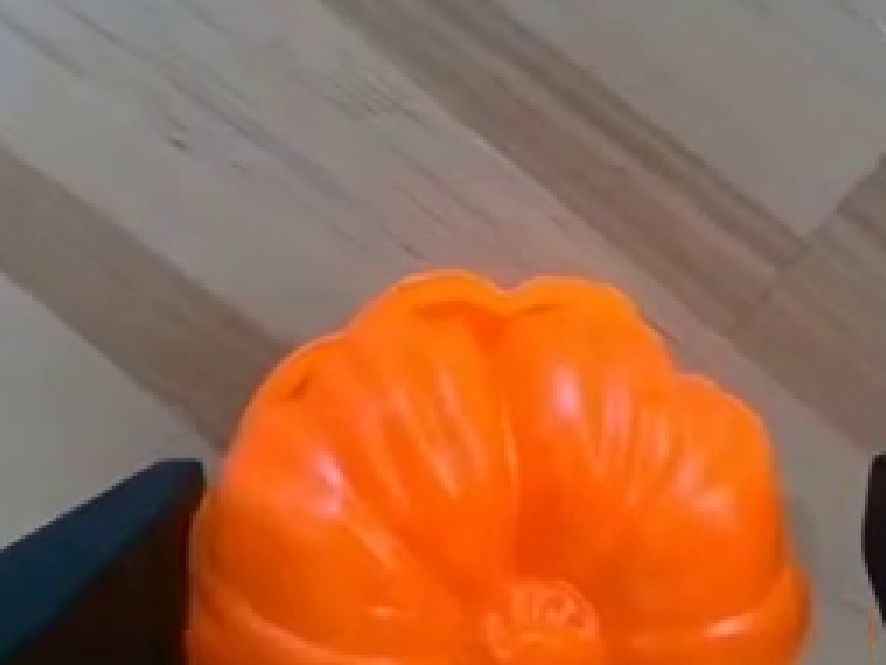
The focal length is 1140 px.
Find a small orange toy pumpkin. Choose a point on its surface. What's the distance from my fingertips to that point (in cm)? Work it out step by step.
Where the fingertips would meet: at (549, 502), depth ≈ 10.9 cm
Small orange toy pumpkin: at (495, 596), depth ≈ 9.2 cm
Ahead = object depth - fingertip depth = 9.2 - 10.9 = -1.7 cm
Right of the fingertips ≈ -0.6 cm
Down from the fingertips ≈ 0.5 cm
Straight-line distance = sqrt(ahead^2 + right^2 + down^2) = sqrt((-1.7)^2 + (-0.6)^2 + 0.5^2) = 1.9 cm
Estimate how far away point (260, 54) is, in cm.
11.9
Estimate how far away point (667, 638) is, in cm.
9.1
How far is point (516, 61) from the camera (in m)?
0.117
